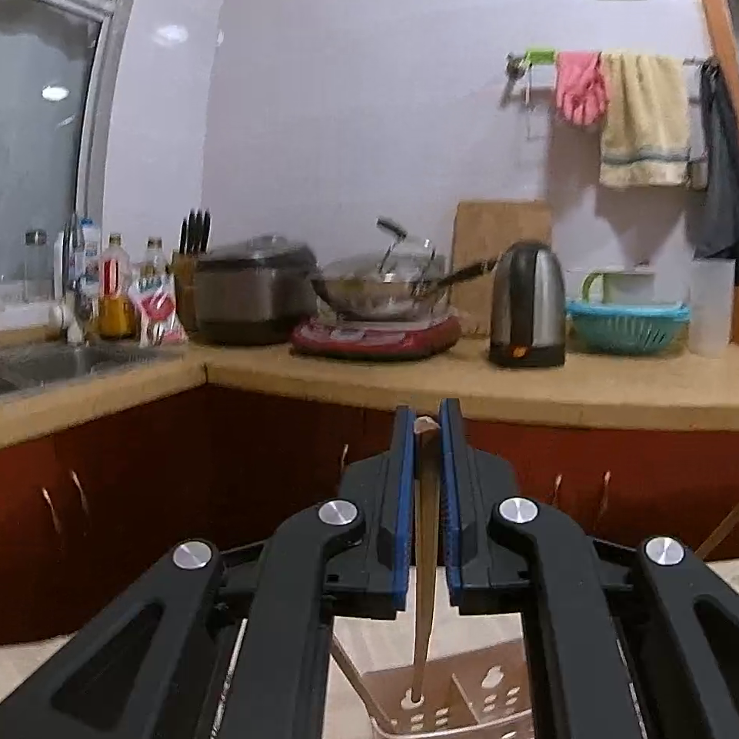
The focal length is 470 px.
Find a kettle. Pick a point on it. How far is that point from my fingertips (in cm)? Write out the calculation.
Where the fingertips would meet: pixel (425, 423), depth ≈ 13.1 cm
Kettle: pixel (527, 287), depth ≈ 81.8 cm
Forward = object depth - fingertip depth = 81.8 - 13.1 = 68.7 cm
Right of the fingertips ≈ 17.9 cm
Down from the fingertips ≈ -5.7 cm
Straight-line distance = √(forward² + right² + down²) = √(68.7² + 17.9² + (-5.7)²) = 71.2 cm
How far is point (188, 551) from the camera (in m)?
0.065
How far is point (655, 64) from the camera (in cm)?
99.1
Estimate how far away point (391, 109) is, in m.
1.314
